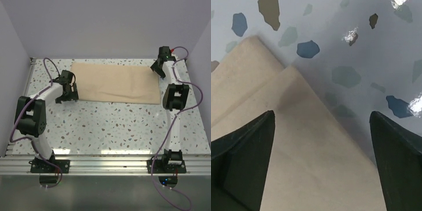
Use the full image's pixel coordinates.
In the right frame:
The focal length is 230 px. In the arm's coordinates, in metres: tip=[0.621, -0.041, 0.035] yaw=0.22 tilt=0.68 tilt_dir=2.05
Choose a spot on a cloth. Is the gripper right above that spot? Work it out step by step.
Cloth: pixel (308, 167)
Going straight down, the gripper lands at: (327, 109)
Gap right in the picture ≈ -0.015 m
Gap up in the picture ≈ -0.051 m
Picture right, in the arm's axes = (cos(yaw), sin(yaw)) = (cos(0.22), sin(0.22)) = (0.976, 0.218)
Picture up, in the arm's axes = (-sin(yaw), cos(yaw)) = (-0.218, 0.976)
Move = gap right * picture right + gap up * picture up = -0.015 * (0.976, 0.218) + (-0.051) * (-0.218, 0.976) = (-0.004, -0.053) m
New position = tip + move = (0.621, -0.041) + (-0.004, -0.053) = (0.617, -0.094) m
Length of the move = sqrt((-0.004)^2 + (-0.053)^2) = 0.053 m
Lined up (within 0.02 m)? 0.053 >= 0.02, so no
